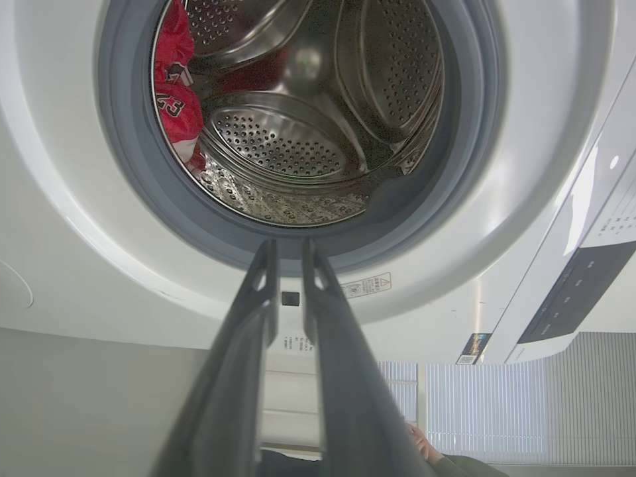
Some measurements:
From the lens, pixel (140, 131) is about 12.2 inches away.
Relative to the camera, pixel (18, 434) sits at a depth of 20.5 inches.
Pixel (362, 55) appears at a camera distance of 22.7 inches.
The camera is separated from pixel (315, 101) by 25.3 inches.
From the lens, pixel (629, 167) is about 11.5 inches away.
